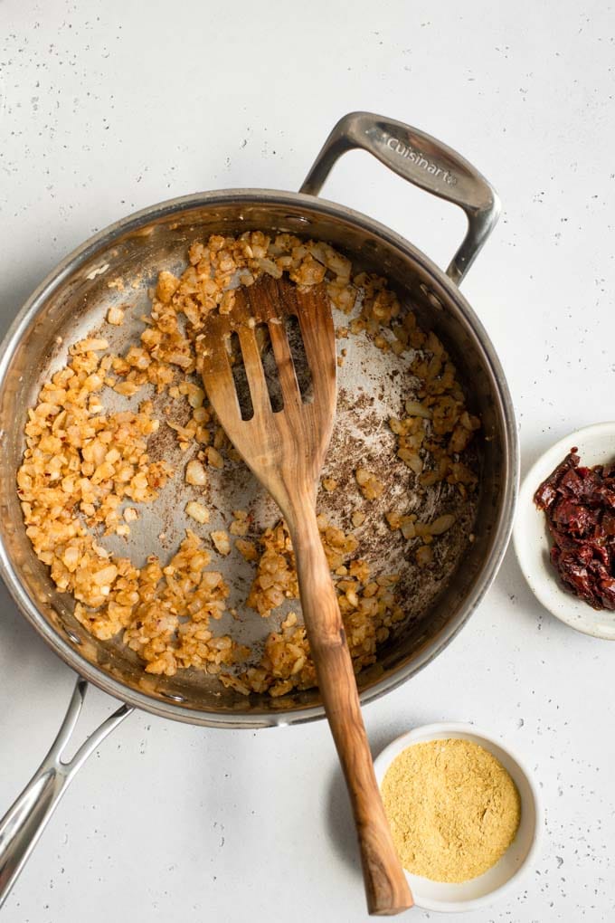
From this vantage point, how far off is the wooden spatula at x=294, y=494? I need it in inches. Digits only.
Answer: 24.9
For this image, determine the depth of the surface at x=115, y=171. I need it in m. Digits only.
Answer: 0.672
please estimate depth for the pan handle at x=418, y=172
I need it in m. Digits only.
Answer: 0.595
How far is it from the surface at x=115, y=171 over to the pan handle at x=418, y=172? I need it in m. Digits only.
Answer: 0.170
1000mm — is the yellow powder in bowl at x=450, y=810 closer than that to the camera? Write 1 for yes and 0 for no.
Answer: 1
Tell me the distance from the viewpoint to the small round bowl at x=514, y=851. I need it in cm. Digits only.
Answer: 66.5
